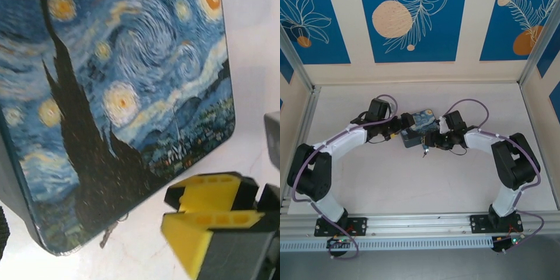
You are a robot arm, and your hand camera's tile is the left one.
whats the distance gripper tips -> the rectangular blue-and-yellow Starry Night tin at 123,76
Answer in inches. Approximately 3.1 inches.
